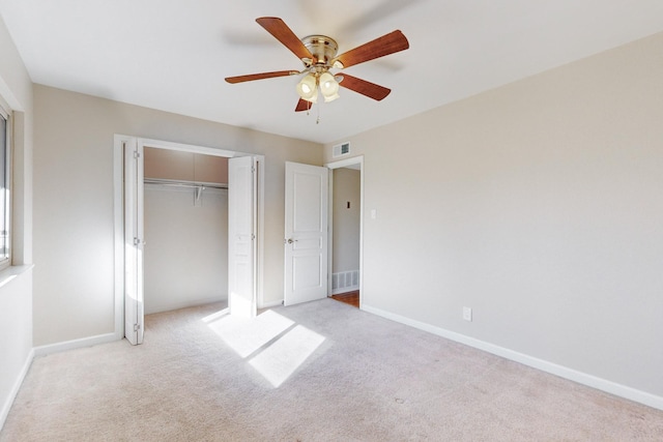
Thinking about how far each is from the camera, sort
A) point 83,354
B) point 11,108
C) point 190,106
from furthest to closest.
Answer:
point 190,106, point 83,354, point 11,108

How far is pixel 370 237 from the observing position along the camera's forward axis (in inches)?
162

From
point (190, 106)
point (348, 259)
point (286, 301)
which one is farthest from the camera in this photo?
point (348, 259)

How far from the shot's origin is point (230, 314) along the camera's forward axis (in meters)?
3.93

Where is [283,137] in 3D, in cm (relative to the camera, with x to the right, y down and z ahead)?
(-71, -124, 443)

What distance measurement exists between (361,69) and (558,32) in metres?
1.36

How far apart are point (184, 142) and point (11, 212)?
1672 mm

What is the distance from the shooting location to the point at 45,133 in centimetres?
278

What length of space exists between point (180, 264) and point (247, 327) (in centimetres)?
146

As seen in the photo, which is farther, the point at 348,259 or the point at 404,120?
the point at 348,259

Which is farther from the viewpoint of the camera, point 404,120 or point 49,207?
point 404,120

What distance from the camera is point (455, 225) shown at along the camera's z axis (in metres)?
3.14

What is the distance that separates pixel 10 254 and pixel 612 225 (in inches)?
185

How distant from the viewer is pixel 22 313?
93.5 inches

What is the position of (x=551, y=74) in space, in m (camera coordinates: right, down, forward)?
(1.82, -1.22, 2.47)

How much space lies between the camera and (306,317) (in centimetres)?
384

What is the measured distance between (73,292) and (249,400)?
7.20 feet

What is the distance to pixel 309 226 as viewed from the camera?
4.57m

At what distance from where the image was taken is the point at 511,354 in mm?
2717

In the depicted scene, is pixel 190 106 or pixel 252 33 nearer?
pixel 252 33

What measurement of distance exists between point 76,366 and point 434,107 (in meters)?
4.22

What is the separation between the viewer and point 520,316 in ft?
8.76

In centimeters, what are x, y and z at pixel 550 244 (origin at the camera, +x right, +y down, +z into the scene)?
(183, 20, 250)
